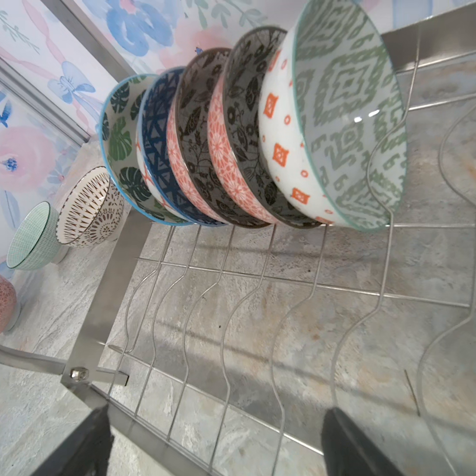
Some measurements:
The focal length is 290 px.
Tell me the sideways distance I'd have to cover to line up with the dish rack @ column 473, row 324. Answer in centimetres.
The side-to-side move that centers the gripper on the dish rack @ column 473, row 324 is 14.8 centimetres to the right.
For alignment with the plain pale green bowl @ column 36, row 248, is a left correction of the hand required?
yes
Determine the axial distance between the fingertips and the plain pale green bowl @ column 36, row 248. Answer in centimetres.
Measured along the approach axis, the fingertips are short of the plain pale green bowl @ column 36, row 248 by 33.3 centimetres.
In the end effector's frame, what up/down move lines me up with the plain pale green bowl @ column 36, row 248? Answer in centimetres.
The gripper's vertical error to the plain pale green bowl @ column 36, row 248, expressed in its own frame, is 9.5 centimetres down.
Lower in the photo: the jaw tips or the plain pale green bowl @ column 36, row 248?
In the photo, the jaw tips appear lower than the plain pale green bowl @ column 36, row 248.
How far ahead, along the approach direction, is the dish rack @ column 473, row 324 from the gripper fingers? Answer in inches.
Along where the gripper points, the separation between its tips and the dish rack @ column 473, row 324 is 2.7 inches.
